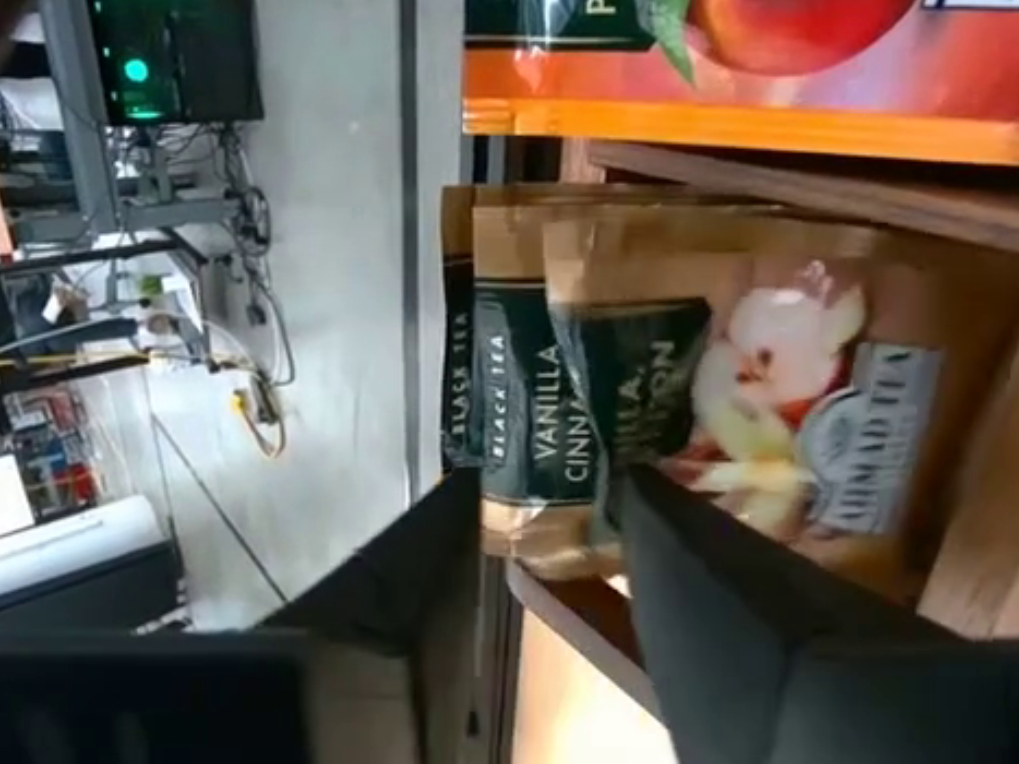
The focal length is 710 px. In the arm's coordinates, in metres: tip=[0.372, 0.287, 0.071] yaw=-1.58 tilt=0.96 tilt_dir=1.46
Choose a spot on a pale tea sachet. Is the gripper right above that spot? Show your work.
Pale tea sachet: pixel (716, 424)
Where the gripper would land: (578, 494)
Offset right in the picture ≈ 0.012 m
Offset up in the picture ≈ 0.011 m
Picture right, in the arm's axes = (cos(yaw), sin(yaw)) = (cos(-1.58), sin(-1.58)) = (-0.009, -1.000)
Picture up, in the arm's axes = (-sin(yaw), cos(yaw)) = (1.000, -0.009)
Move = offset right × picture right + offset up × picture up = 0.012 × (-0.009, -1.000) + 0.011 × (1.000, -0.009) = (0.011, -0.012) m
Goal = tip + move = (0.372, 0.287) + (0.011, -0.012) = (0.383, 0.275) m
Distance to move = √(0.011² + (-0.012)²) = 0.016 m
Lined up (within 0.02 m)? 0.016 < 0.02, so yes
